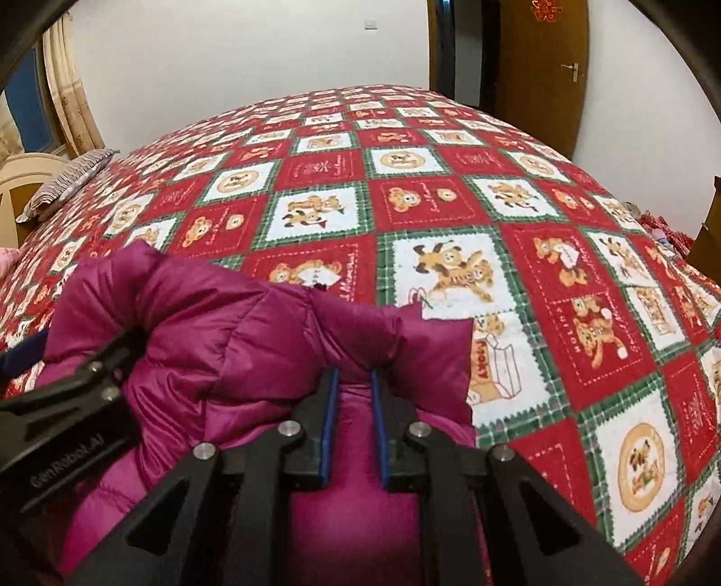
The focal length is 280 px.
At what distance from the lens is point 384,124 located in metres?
0.409

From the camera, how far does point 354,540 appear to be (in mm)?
69

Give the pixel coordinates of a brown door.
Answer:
(540,66)

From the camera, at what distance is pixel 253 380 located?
0.346 ft

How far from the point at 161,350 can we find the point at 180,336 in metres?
0.015

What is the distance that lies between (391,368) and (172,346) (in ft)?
0.335

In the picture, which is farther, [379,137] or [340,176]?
[379,137]

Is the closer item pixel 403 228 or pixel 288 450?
pixel 288 450

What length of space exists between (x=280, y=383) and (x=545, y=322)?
0.518ft

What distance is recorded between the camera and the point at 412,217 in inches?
8.59

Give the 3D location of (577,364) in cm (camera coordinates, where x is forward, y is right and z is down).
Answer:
(12.4, 13.6, 3.4)

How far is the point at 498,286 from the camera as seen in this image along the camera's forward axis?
0.546 feet

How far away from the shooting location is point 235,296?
0.120 m

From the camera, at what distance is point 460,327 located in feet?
0.373

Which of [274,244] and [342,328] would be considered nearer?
[342,328]

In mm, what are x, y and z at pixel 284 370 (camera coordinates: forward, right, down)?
(111, -29, 26)

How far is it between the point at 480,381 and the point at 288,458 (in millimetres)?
104

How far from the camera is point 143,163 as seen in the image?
49.5 centimetres
